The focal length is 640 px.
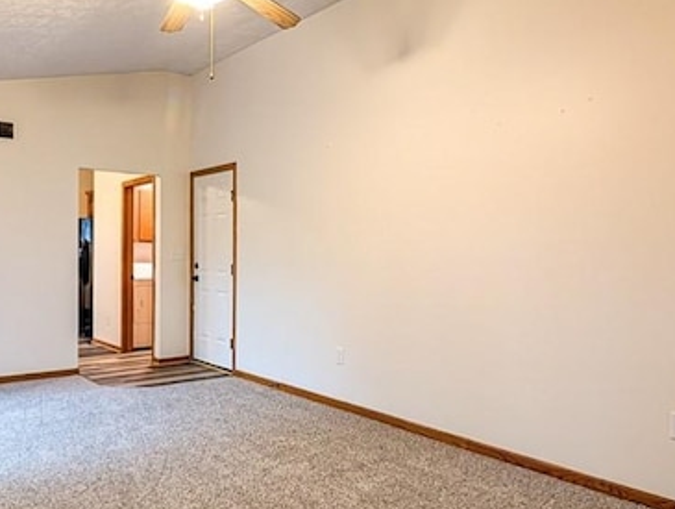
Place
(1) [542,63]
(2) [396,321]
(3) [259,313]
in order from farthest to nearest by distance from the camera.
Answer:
(3) [259,313]
(2) [396,321]
(1) [542,63]

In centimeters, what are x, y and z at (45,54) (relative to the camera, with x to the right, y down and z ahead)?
(-224, -153, 473)

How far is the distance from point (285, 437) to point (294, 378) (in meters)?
1.24

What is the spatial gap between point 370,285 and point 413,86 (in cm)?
138

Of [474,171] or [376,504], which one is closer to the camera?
[376,504]

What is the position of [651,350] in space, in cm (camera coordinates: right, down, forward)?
(146, 45, 315)

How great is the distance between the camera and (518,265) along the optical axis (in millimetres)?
3685

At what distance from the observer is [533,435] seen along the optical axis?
11.8 feet

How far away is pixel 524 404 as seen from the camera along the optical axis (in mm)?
3650

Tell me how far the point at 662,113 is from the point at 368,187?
6.38 feet

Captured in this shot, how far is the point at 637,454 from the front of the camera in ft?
10.5

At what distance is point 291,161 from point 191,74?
202 cm

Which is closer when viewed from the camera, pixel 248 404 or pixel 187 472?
pixel 187 472

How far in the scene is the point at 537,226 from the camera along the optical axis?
360cm

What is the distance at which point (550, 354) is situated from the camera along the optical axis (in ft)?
11.6

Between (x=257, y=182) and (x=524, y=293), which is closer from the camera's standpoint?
(x=524, y=293)

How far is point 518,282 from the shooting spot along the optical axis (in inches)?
145

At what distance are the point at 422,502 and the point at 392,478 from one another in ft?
1.09

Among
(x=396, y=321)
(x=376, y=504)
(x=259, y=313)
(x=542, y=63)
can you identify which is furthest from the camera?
(x=259, y=313)

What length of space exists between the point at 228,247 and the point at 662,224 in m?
3.90

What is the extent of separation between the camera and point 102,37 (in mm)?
4625

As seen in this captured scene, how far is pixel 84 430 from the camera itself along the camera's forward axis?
13.2ft

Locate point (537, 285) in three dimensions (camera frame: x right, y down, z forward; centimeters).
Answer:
(107, 17, 360)
